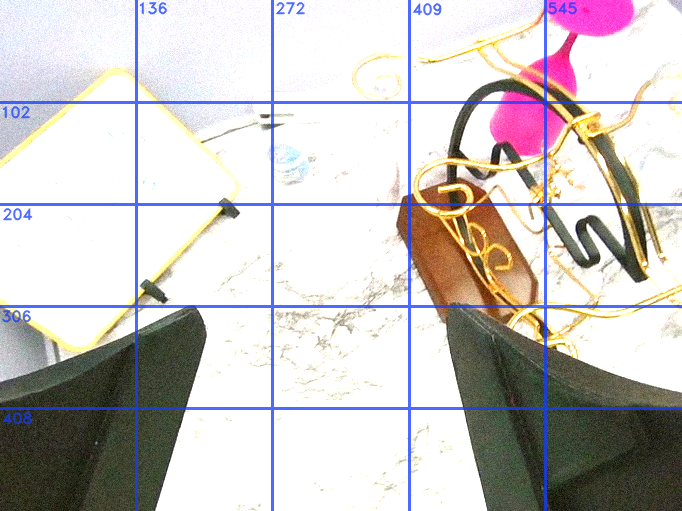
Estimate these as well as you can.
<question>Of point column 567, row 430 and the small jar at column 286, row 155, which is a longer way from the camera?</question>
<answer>small jar at column 286, row 155</answer>
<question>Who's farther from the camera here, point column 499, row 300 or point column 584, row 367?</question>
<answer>point column 499, row 300</answer>
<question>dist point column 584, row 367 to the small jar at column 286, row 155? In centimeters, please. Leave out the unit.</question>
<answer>53</answer>
